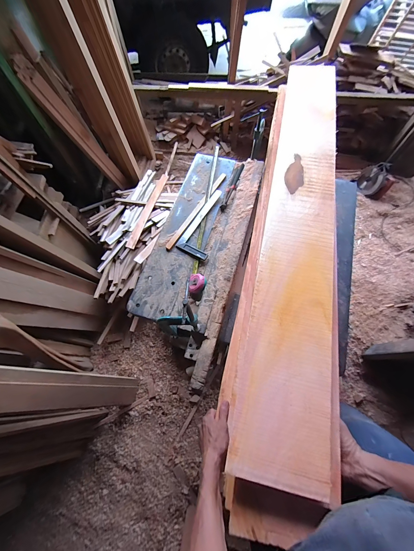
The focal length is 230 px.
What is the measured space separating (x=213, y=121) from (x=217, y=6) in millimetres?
784

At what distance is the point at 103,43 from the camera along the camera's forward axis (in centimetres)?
140.1

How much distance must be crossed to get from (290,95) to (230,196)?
48.3cm

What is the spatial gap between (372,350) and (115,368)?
4.565 ft

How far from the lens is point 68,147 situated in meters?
1.505

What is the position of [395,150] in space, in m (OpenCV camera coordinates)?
(1.457, -0.967, 1.805)

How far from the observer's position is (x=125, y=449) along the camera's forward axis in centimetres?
115.4

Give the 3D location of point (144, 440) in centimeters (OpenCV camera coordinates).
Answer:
(-31.4, 83.5, 117.8)

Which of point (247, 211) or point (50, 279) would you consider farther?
point (50, 279)

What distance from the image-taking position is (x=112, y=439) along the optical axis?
116.7cm

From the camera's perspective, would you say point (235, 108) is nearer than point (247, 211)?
No

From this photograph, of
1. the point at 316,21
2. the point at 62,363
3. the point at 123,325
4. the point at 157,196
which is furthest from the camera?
the point at 316,21

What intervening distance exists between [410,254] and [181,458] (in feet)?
6.152

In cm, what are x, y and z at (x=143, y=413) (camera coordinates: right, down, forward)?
(-33.5, 72.6, 122.5)

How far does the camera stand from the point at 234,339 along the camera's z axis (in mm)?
702

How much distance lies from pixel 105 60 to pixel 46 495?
235.3cm

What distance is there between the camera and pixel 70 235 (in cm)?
133.3

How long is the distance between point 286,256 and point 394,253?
1400mm

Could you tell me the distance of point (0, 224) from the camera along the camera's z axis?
84.6cm

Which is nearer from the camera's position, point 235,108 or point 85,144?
point 85,144

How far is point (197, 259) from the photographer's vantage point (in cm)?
85.3

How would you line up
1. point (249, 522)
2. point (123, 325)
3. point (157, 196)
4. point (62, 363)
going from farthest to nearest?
point (157, 196)
point (123, 325)
point (62, 363)
point (249, 522)

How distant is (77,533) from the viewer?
1007 millimetres
